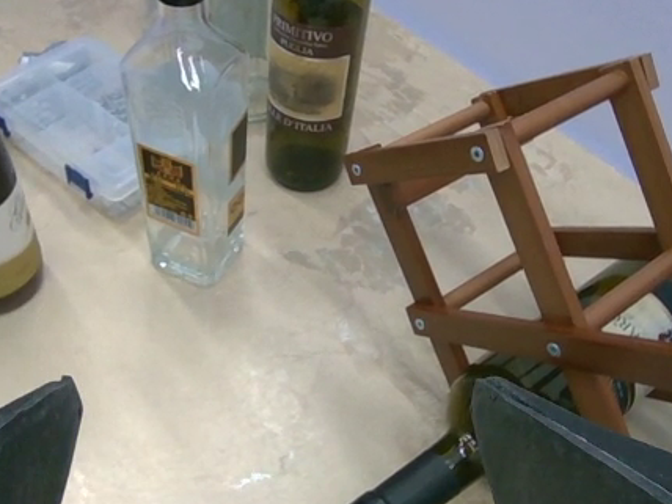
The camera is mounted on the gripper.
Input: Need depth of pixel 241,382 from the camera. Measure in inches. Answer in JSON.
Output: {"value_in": 19.2}
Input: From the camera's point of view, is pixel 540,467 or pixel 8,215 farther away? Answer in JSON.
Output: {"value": "pixel 8,215"}
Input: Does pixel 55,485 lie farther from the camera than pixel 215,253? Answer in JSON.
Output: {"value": false}
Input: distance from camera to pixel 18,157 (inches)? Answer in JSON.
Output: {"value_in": 24.1}
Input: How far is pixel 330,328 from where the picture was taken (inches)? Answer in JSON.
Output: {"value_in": 20.8}
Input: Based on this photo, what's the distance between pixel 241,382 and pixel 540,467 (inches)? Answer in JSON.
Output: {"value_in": 15.5}
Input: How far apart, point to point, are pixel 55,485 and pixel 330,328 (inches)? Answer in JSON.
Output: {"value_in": 16.0}
